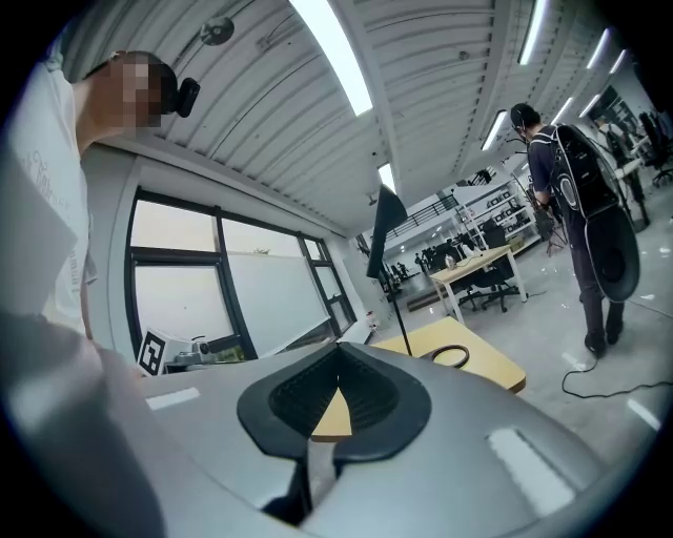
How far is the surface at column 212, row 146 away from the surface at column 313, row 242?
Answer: 276.5 cm
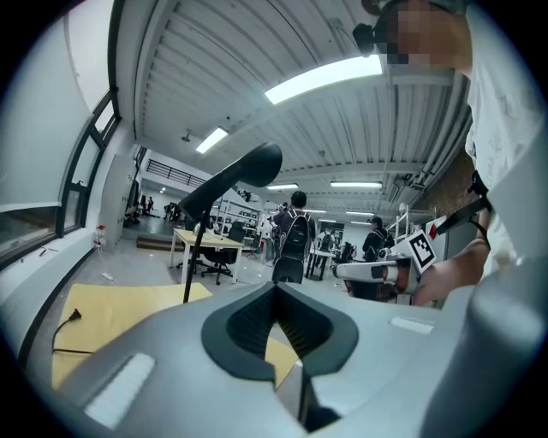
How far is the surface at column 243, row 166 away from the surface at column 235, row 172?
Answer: 2.8 cm
